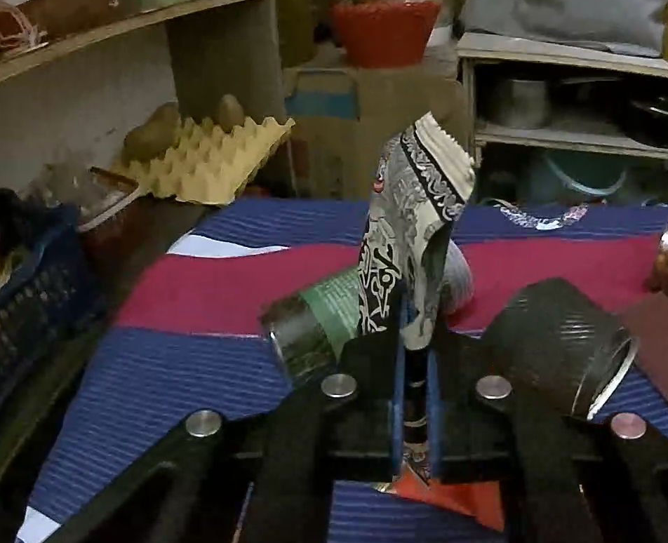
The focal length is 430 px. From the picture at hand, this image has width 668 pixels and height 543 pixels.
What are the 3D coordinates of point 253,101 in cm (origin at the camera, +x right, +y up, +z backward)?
(-16.7, 32.4, -79.6)

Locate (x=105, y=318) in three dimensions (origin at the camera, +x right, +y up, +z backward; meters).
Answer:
(-0.275, -0.065, -0.469)

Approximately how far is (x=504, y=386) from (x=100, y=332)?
49.1 centimetres

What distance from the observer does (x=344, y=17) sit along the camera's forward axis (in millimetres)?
732

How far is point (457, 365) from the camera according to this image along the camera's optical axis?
0.08 m

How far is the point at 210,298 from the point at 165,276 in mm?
56

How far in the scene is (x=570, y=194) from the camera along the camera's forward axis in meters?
0.93

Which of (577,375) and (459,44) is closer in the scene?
(577,375)

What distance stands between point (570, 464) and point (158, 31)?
951mm

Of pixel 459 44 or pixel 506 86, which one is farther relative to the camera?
pixel 506 86

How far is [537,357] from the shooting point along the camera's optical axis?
20.3 cm

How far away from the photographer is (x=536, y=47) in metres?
0.73

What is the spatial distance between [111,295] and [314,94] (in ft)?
1.72

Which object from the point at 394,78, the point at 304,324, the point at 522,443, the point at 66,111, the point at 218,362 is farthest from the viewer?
the point at 394,78

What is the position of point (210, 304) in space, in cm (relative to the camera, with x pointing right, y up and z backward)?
(-9.4, -2.7, -32.2)

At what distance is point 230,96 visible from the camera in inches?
29.45

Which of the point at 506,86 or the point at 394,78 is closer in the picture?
the point at 394,78

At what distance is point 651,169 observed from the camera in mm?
942

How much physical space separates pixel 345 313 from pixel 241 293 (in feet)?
0.38

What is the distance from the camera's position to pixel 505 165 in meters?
1.03

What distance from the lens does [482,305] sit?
289 millimetres

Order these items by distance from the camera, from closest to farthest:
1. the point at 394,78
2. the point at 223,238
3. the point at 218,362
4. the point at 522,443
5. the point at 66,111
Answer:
the point at 522,443
the point at 218,362
the point at 223,238
the point at 66,111
the point at 394,78

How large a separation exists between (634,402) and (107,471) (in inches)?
12.31
